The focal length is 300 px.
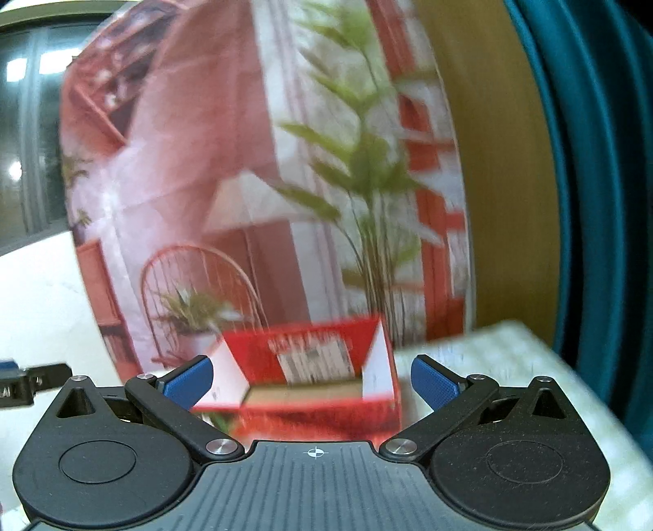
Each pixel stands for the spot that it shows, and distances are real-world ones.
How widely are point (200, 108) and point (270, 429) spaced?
706 millimetres

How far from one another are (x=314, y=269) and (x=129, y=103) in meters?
0.734

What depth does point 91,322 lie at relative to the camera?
1.009 metres

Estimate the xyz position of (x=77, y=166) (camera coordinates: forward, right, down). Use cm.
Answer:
(75.6, -81.4, -40.8)

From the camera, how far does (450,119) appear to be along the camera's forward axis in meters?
0.519

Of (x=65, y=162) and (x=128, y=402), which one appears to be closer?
(x=128, y=402)

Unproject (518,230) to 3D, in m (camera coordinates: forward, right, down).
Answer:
(0.573, 0.469, -0.125)

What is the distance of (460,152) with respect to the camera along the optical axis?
54.1 cm

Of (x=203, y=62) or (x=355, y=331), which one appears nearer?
(x=355, y=331)

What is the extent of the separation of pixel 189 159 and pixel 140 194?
0.196 meters

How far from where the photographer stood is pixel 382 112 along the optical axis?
21.65 inches

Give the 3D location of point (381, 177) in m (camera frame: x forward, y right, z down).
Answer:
(0.599, 0.143, -0.226)

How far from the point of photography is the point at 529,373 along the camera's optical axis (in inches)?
16.22

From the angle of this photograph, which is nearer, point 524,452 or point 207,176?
point 524,452

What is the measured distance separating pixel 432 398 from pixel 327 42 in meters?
0.710

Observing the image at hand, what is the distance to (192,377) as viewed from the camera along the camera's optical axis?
4.36 inches

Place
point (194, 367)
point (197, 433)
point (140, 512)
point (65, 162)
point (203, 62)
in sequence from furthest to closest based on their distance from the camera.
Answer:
point (65, 162)
point (203, 62)
point (194, 367)
point (197, 433)
point (140, 512)

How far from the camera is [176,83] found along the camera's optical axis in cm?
60.9

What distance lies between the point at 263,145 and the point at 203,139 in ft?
0.528

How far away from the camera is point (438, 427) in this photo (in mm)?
62

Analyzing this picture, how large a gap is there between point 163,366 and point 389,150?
35.72 inches

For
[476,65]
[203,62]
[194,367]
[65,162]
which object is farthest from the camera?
[65,162]

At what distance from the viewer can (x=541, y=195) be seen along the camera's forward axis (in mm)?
534
